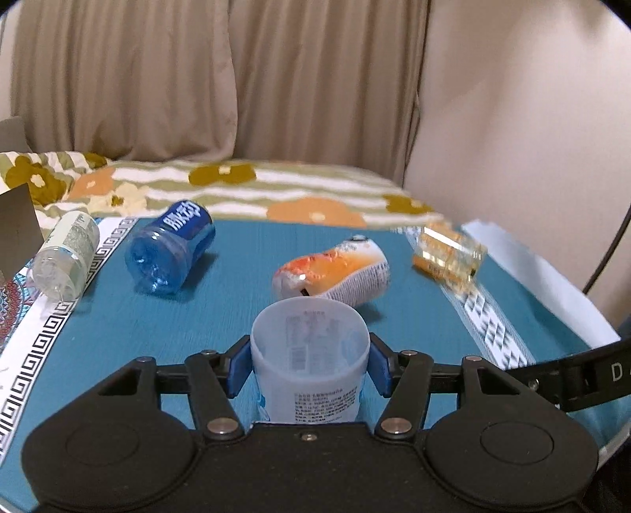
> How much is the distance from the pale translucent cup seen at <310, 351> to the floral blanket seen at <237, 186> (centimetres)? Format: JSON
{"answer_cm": 90.2}
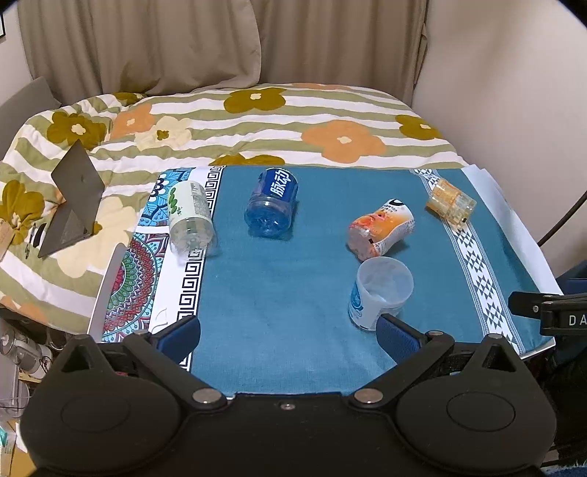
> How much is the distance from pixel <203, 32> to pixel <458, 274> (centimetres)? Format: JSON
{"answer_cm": 137.8}
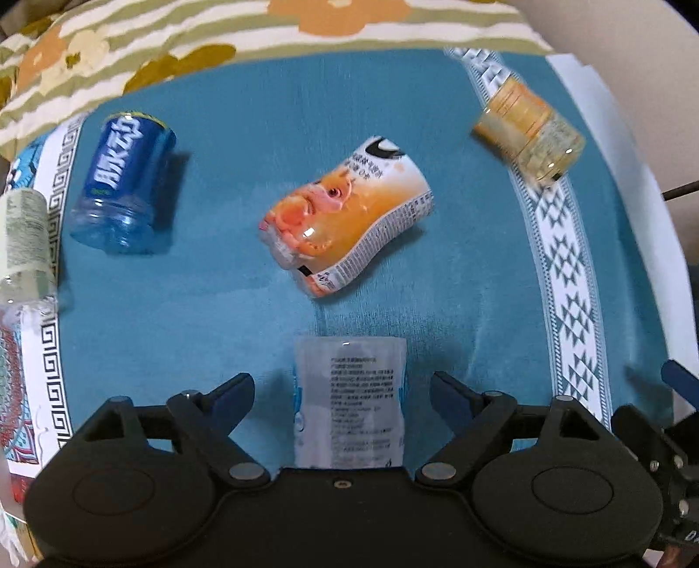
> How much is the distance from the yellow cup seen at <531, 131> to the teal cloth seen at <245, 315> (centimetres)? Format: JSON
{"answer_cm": 24.1}
